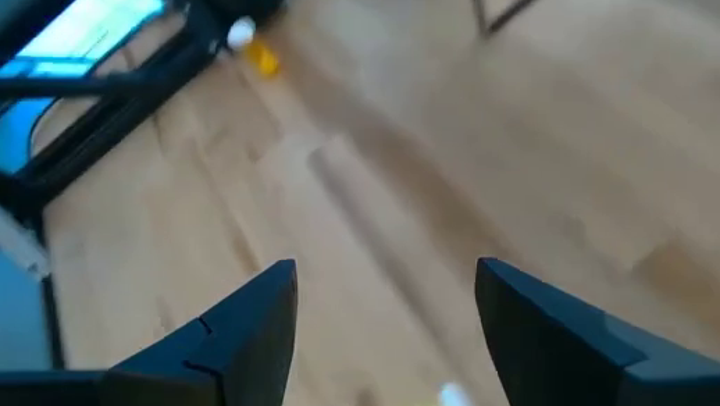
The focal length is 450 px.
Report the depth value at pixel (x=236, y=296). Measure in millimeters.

84 millimeters from the camera.

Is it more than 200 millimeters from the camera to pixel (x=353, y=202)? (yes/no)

yes

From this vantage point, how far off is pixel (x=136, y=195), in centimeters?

50.5 centimeters.

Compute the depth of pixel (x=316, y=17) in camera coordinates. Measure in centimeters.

Roughly 50.9 centimeters from the viewpoint.

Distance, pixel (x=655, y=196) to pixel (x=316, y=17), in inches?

Looks like 15.1 inches.

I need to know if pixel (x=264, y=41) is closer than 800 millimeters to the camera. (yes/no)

yes

